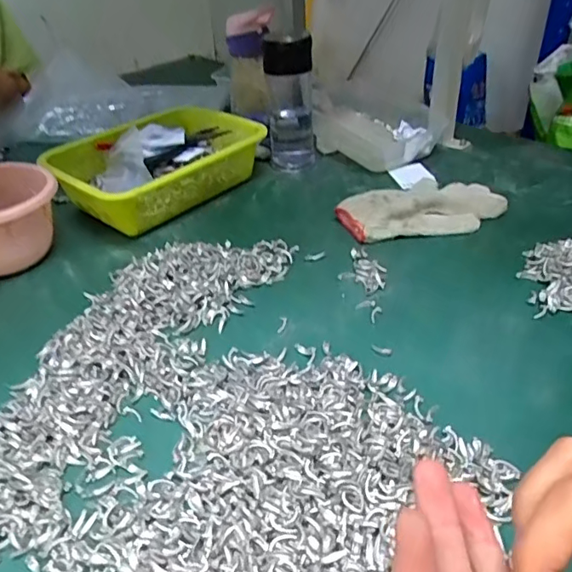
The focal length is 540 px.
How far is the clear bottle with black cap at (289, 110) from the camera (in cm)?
77.1
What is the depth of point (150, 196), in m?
0.70
